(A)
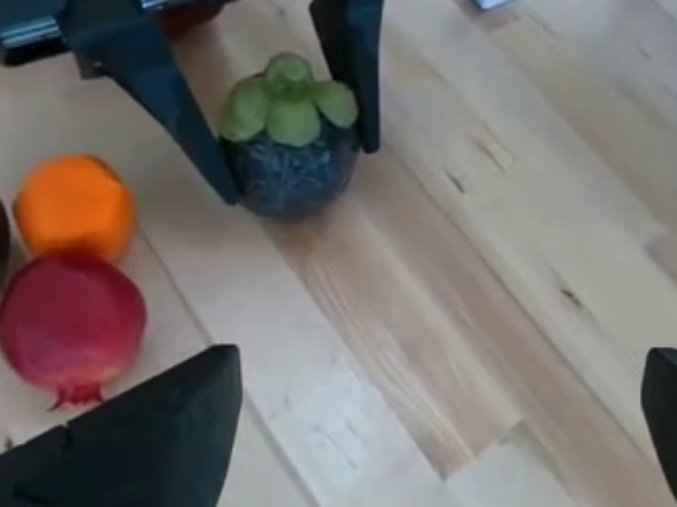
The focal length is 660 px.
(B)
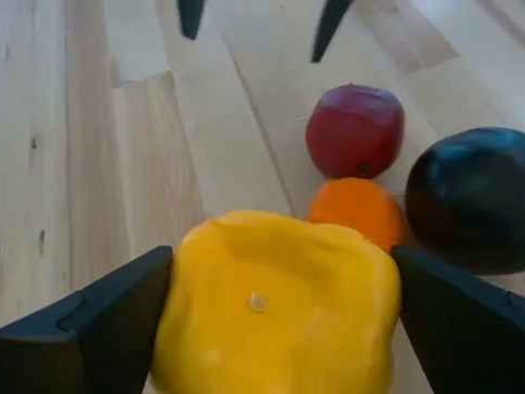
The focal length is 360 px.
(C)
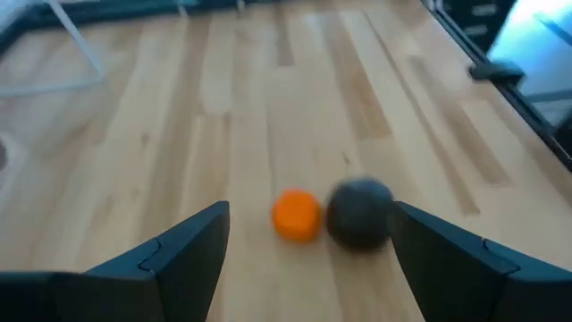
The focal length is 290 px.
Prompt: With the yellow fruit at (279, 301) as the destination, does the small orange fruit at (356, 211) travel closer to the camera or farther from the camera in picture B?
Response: Closer

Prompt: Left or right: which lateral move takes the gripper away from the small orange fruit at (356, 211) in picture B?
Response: Left

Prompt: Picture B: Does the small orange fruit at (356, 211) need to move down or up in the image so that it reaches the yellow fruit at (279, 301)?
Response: Down

